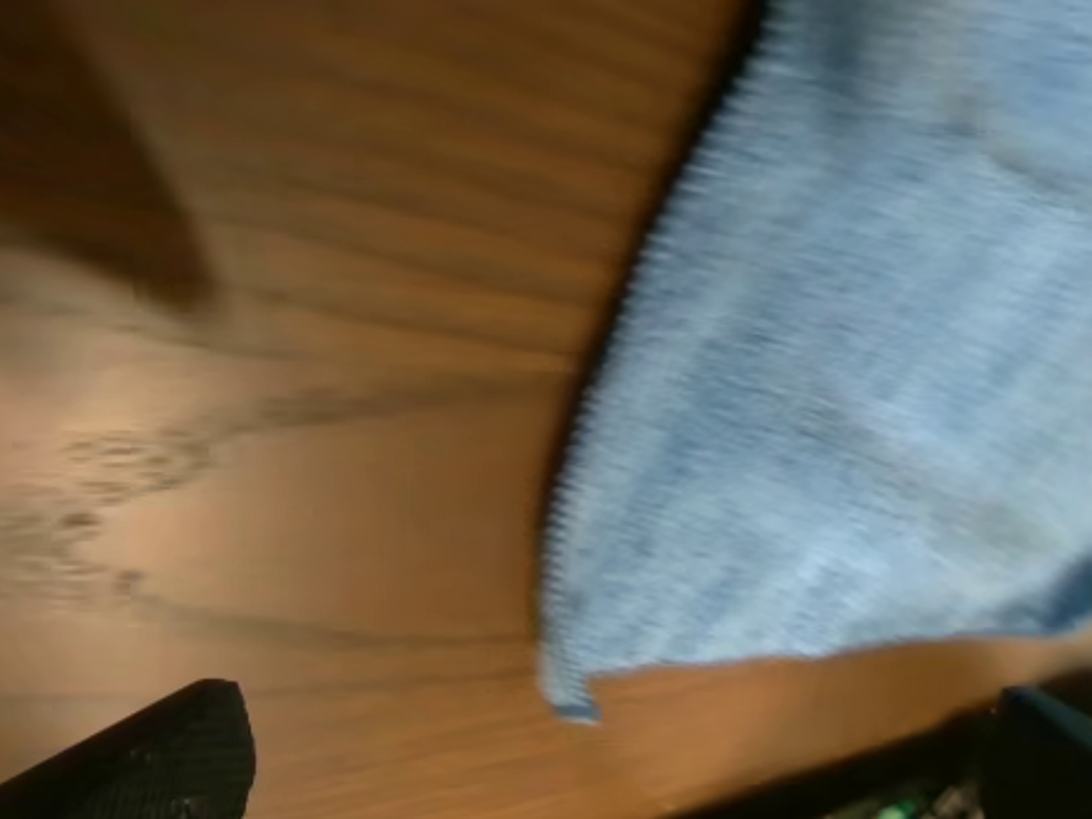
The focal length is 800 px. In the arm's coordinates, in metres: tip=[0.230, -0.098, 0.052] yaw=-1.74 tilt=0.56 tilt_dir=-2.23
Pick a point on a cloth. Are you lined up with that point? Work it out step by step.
Cloth: pixel (1026, 217)
Spot straight below the gripper: (420, 413)
Offset right in the picture ≈ 0.147 m
Offset up in the picture ≈ 0.007 m
Picture right, in the arm's axes = (cos(yaw), sin(yaw)) = (cos(-1.74), sin(-1.74)) = (-0.168, -0.986)
Picture up, in the arm's axes = (-sin(yaw), cos(yaw)) = (0.986, -0.168)
Move = offset right × picture right + offset up × picture up = 0.147 × (-0.168, -0.986) + 0.007 × (0.986, -0.168) = (-0.018, -0.146) m
Goal = tip + move = (0.230, -0.098) + (-0.018, -0.146) = (0.212, -0.244) m
Length of the move = √((-0.018)² + (-0.146)²) = 0.147 m
Lined up (within 0.02 m)? 0.147 ≥ 0.02, so no
